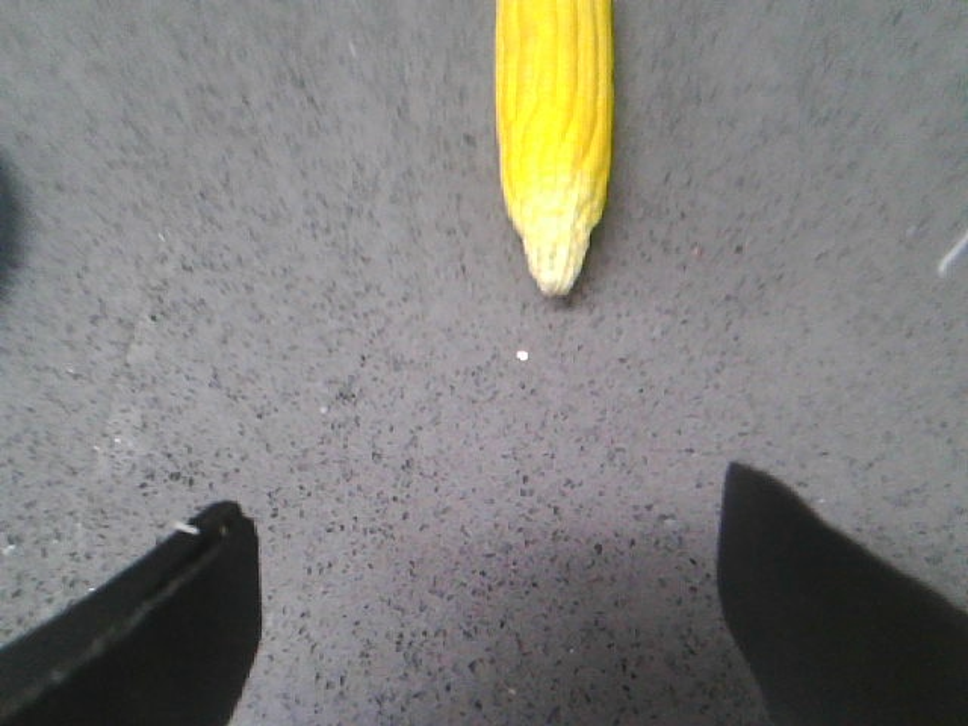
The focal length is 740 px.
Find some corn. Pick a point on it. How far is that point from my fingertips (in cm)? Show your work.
Where the fingertips would meet: pixel (498, 549), depth ≈ 11.7 cm
Corn: pixel (552, 44), depth ≈ 29.7 cm
Ahead = object depth − fingertip depth = 29.7 − 11.7 = 18.0 cm
Right of the fingertips ≈ 2.6 cm
Down from the fingertips ≈ -15.1 cm
Total distance = √(ahead² + right² + down²) = √(18.0² + 2.6² + (-15.1)²) = 23.6 cm
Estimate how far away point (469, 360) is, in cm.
28.0
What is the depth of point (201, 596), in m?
0.10
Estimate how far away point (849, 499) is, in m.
0.26
